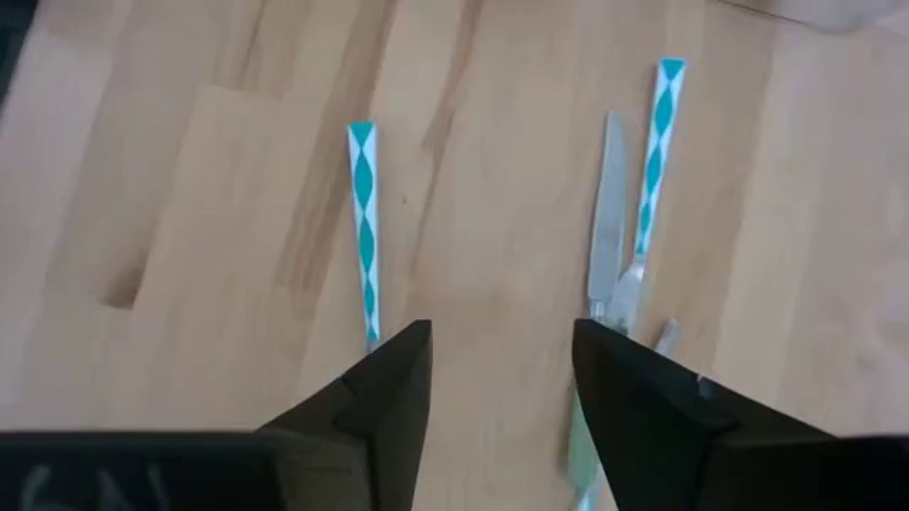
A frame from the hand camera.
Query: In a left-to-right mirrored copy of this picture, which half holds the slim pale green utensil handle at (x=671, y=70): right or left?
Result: left
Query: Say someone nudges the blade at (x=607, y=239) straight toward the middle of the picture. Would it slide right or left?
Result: left
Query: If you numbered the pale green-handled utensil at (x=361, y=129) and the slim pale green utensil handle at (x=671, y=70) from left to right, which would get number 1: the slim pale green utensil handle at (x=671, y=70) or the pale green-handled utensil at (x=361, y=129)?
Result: the pale green-handled utensil
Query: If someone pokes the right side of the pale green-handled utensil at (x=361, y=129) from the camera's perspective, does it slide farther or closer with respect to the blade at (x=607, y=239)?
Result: farther
